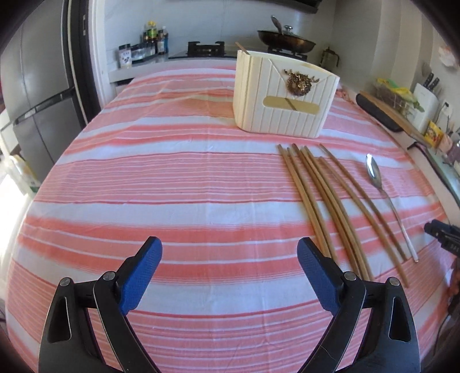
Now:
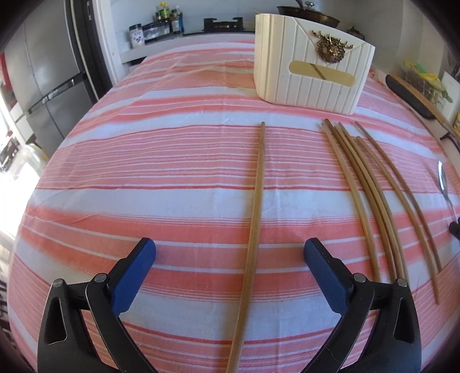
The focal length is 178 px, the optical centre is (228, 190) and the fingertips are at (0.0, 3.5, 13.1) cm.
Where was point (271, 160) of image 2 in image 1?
[247, 180]
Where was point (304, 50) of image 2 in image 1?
[277, 86]
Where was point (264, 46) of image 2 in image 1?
[244, 84]
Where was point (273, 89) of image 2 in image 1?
[249, 121]
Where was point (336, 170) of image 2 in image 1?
[299, 185]
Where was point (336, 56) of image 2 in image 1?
[303, 90]
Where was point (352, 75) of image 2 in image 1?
[317, 104]
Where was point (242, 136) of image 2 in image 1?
[224, 161]
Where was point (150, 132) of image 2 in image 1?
[147, 156]
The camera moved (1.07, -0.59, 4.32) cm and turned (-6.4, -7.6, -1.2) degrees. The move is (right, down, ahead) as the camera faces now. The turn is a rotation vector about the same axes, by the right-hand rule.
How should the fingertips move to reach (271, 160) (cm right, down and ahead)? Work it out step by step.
In image 1: (247, 180)
Lens distortion: small
Without the rotation = (247, 180) rotated by (6.4, 7.6, 1.2) degrees = (272, 160)
Parallax in x = 272 - 271 = 1 px, too small to triangulate
Depth by eye ≈ 15.2 cm
Right of the camera = (x - centre x) · depth / focal length = (271 - 228) · 15.2 / 178 = 3.7 cm
Down from the camera = (y - centre y) · depth / focal length = (160 - 190) · 15.2 / 178 = -2.6 cm
From the fingertips = (right, down, depth) - fingertips = (3.7, -2.6, 15.2) - (0.0, 3.5, 13.1) = (3.7, -6.1, 2.1) cm
Between the fingers? no
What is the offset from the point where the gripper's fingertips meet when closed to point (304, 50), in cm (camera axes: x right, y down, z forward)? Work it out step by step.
In image 1: (277, 86)
Lens distortion: too large to triangulate
Depth by eye ≈ 14.3 cm
Right of the camera ≈ 8.8 cm
Down from the camera ≈ -16.2 cm
From the fingertips = (right, down, depth) - fingertips = (8.8, -16.2, 14.3) - (0.0, 3.5, 13.1) = (8.8, -19.7, 1.2) cm
Between the fingers? no
